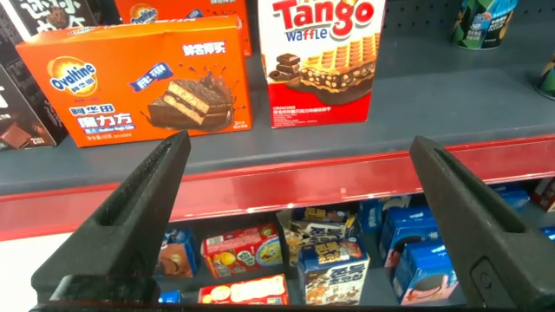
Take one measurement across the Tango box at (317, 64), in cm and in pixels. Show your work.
Actual span ≈ 10.1 cm
Edge pixels: (262, 64), (376, 64)
Span in the image = 376 - 262 = 114 px
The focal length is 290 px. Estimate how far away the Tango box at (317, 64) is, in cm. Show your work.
Distance from the camera = focal length · actual span / span in the image = 290 · 10.1 / 114 = 25.7 cm
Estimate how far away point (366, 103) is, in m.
0.28
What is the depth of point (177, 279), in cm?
60.5
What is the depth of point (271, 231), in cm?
57.7
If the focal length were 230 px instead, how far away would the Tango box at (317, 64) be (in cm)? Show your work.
Distance from the camera = focal length · actual span / span in the image = 230 · 10.1 / 114 = 20.4 cm
